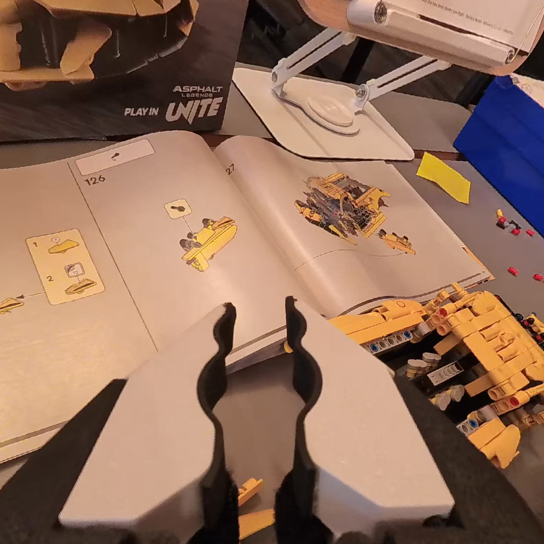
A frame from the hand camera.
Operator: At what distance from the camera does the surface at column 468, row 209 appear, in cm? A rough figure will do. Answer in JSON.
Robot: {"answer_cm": 51}
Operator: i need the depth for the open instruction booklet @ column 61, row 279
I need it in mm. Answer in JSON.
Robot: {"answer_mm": 221}
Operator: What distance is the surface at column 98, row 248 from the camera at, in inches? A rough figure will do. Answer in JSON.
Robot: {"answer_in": 9}
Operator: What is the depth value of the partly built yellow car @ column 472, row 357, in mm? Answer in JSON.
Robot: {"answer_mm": 235}
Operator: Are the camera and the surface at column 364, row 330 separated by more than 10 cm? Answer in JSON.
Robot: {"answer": true}
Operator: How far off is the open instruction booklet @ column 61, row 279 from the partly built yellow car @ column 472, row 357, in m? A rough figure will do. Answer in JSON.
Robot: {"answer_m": 0.26}
